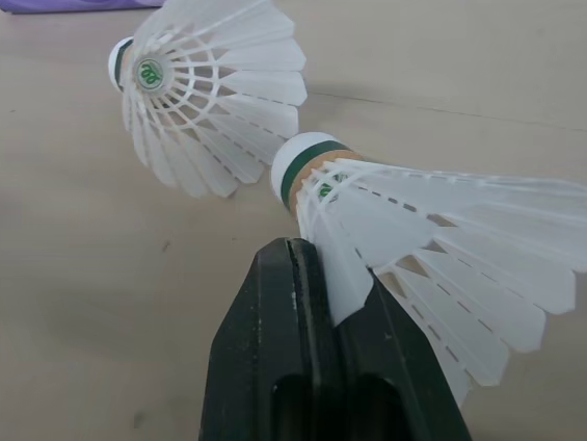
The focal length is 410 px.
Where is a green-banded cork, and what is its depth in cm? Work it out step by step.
Position in the image: (304, 154)
Opposite edges: (273, 190), (338, 140)
Apparent span = √((338 − 273)² + (190 − 140)²) = 82 px
True span ≈ 2.5 cm
Distance from the camera = focal length × true span ÷ apparent span = 410 × 2.5 ÷ 82 = 12.5 cm
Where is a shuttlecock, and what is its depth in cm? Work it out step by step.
Position in the image: (208, 77)
Opposite edges: (125, 122), (304, 60)
Apparent span = √((304 − 125)² + (122 − 60)²) = 189 px
True span ≈ 7.0 cm
Distance from the camera = focal length × true span ÷ apparent span = 410 × 7.0 ÷ 189 = 15.2 cm
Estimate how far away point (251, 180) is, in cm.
14.4
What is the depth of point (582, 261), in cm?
8.8
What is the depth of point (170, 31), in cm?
14.6
